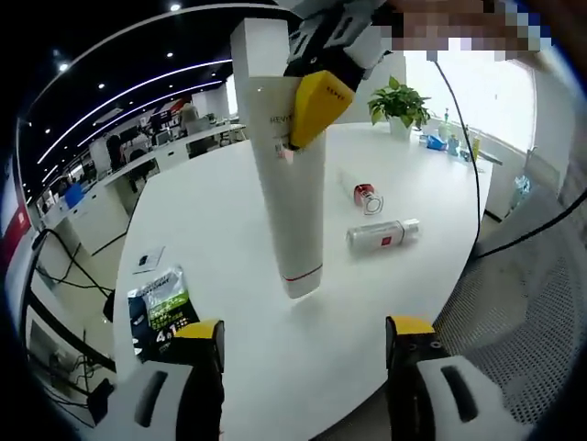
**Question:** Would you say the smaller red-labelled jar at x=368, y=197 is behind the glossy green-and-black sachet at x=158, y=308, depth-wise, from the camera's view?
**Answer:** Yes

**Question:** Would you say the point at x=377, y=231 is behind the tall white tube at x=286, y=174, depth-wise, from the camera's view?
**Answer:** Yes

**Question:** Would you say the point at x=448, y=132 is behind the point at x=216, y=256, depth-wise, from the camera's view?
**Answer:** Yes

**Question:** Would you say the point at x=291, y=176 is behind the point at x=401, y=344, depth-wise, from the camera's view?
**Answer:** Yes

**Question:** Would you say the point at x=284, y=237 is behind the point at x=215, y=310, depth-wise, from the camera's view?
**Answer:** No

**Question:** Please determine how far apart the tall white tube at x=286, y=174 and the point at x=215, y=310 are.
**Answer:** 183 mm

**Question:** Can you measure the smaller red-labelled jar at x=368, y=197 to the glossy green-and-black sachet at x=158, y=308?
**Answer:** 381 mm

